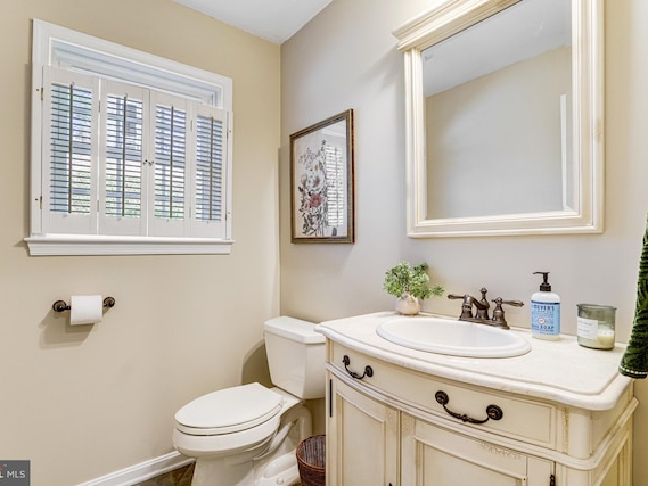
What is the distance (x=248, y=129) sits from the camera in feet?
7.11

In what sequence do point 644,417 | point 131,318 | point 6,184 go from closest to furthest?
point 644,417 → point 6,184 → point 131,318

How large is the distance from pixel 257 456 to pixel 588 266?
60.2 inches

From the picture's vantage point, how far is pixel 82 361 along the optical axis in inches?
63.3

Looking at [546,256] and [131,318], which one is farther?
[131,318]

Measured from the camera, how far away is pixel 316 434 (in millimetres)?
1929

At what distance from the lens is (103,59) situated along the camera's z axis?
171 centimetres

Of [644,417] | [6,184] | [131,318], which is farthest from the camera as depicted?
[131,318]

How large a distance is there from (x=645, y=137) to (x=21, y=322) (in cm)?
230

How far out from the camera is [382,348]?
99 cm

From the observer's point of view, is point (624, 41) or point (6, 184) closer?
point (624, 41)

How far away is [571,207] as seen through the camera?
1.08 metres

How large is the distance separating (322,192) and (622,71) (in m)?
1.28

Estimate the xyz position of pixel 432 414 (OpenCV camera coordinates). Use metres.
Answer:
(0.27, 0.43, 0.89)

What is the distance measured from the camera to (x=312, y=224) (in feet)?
6.62

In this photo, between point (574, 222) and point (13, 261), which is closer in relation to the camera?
point (574, 222)

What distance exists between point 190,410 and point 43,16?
1.85 meters

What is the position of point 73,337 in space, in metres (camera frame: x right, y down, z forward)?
(-1.16, 0.44, 1.59)

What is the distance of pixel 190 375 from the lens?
6.31ft

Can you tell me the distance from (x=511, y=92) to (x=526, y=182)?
317mm

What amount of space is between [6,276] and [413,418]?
1.68 meters

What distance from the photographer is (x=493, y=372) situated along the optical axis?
2.57 feet

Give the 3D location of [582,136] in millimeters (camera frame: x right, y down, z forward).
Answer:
(755, -313, 1045)
